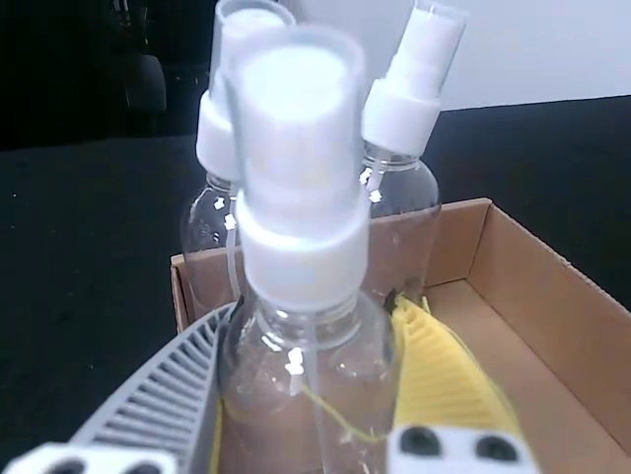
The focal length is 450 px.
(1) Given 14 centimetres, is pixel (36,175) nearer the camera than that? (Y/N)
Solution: N
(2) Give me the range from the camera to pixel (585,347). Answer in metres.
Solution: 0.186 metres
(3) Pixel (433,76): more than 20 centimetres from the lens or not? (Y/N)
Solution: N
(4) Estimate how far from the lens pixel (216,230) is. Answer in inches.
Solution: 5.7 inches
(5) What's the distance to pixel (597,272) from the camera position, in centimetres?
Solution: 27.6 centimetres
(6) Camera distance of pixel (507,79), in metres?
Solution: 1.009 metres
